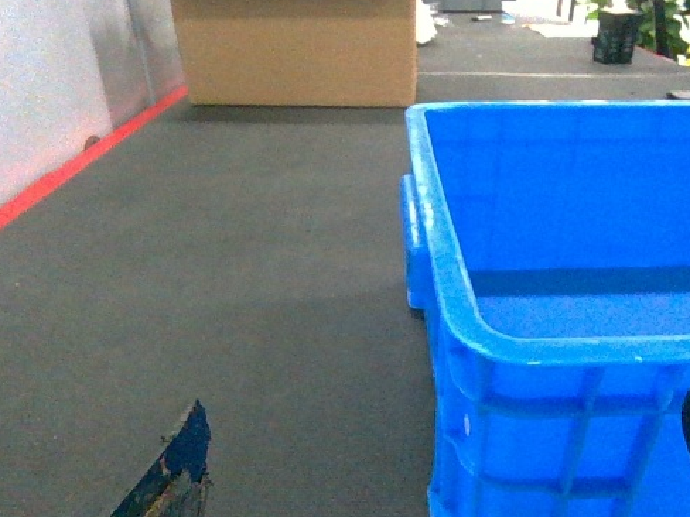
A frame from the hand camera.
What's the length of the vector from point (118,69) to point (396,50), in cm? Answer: About 53.4 cm.
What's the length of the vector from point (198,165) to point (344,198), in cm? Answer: About 27.0 cm.
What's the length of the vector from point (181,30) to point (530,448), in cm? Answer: About 112.1 cm.
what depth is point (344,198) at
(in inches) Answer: Roughly 30.6 in from the viewpoint.
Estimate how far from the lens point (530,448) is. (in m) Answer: It's roughly 0.225 m from the lens.
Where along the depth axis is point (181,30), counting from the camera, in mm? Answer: 1143 mm from the camera.
